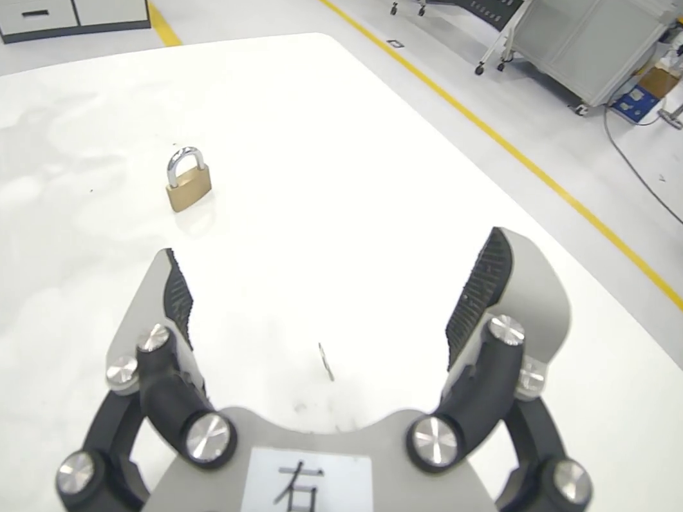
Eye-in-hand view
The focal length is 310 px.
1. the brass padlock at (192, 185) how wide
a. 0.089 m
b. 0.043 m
b
